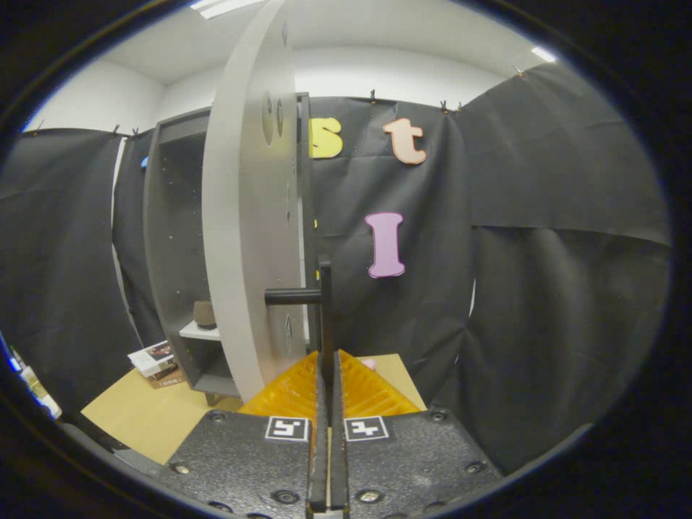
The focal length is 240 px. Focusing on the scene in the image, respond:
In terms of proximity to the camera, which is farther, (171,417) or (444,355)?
(444,355)

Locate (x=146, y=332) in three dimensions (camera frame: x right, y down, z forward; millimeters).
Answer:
(-1099, 459, 902)

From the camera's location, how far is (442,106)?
3.150 feet

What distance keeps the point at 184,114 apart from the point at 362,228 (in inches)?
32.52

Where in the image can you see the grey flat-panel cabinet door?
(249,216)

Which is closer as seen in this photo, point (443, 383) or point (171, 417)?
point (171, 417)

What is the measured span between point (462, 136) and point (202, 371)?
1582 mm

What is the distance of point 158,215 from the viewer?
1.390ft

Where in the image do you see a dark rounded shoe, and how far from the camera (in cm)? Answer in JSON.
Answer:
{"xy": [205, 315], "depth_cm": 50.6}

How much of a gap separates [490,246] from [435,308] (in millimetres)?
429

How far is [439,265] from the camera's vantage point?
1.06 meters

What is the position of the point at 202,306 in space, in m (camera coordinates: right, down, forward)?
(-0.362, 0.135, 0.507)

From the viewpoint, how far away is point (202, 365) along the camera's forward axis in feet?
1.85

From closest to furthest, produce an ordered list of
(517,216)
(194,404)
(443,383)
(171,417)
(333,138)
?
(171,417), (194,404), (517,216), (333,138), (443,383)

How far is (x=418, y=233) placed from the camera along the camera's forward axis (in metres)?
1.03

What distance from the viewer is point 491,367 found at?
2.795 feet

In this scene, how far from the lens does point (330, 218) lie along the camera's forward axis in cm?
97.9

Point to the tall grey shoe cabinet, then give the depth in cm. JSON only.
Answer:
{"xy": [174, 238], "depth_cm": 49.3}

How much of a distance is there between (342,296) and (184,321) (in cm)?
66.8

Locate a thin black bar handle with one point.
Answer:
(325,310)

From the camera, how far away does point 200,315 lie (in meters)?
0.50

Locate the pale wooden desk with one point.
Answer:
[158, 418]
